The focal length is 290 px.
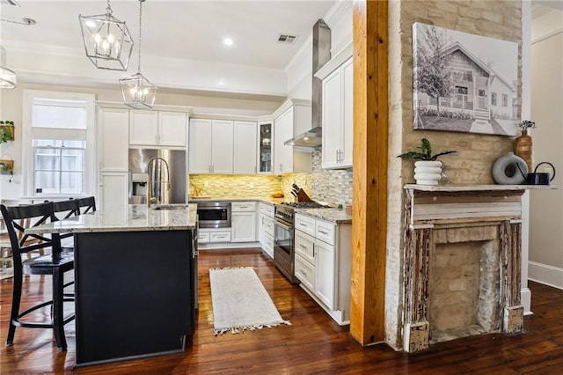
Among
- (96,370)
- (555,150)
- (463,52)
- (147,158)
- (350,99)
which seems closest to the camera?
(96,370)

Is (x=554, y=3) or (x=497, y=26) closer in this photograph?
(x=497, y=26)

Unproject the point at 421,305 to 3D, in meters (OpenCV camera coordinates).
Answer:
(1.09, 0.91, 2.27)

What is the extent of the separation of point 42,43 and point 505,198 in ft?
22.4

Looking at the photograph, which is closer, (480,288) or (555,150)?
(480,288)

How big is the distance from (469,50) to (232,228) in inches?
177

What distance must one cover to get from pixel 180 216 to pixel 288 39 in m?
3.52

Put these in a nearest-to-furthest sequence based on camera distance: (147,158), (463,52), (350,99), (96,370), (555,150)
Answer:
(96,370), (463,52), (350,99), (555,150), (147,158)

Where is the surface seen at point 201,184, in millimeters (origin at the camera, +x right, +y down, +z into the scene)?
(-1664, -64, 6105)

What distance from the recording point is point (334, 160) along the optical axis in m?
3.24

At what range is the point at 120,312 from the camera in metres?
2.07

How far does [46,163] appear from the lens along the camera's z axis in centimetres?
534

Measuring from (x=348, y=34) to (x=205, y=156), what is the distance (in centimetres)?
341

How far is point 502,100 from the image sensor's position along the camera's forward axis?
250cm

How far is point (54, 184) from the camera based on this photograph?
536cm

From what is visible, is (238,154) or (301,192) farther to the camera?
(238,154)

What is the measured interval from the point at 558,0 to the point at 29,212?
526 centimetres

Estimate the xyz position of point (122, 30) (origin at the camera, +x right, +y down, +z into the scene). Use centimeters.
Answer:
(-124, -123, 229)

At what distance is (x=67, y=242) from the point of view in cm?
527

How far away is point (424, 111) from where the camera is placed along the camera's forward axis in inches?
89.1

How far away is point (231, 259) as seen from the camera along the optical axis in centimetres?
488

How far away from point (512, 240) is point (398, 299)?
3.88 ft

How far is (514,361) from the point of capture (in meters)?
2.12
